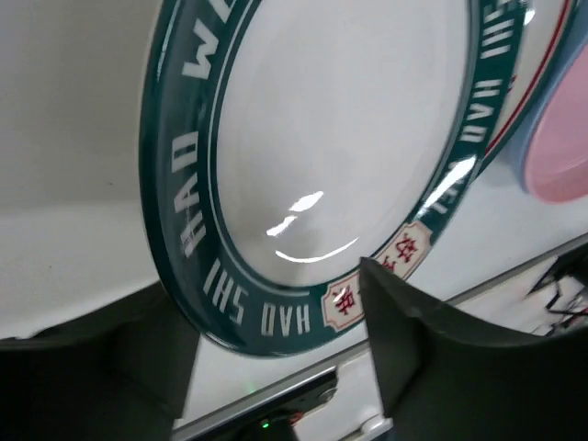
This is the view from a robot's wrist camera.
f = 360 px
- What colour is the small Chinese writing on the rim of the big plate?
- The Chinese writing is red.
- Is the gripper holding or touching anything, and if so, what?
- It seems to be at the oval plate's edge.
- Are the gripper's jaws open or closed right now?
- They are open.
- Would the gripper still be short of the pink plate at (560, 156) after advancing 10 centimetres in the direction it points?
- Yep
